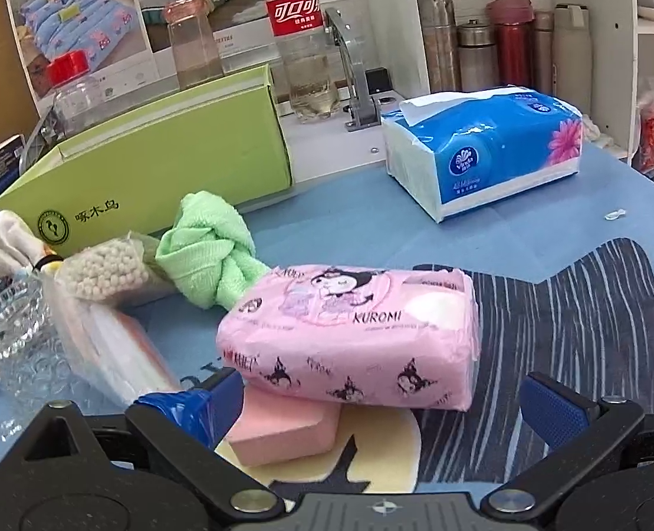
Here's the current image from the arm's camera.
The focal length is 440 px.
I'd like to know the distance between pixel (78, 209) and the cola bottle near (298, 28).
30.1cm

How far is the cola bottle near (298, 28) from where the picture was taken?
44.5cm

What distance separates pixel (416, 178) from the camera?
30.8cm

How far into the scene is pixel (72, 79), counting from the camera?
44.2cm

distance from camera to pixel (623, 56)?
46.6cm

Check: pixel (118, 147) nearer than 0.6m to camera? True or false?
True

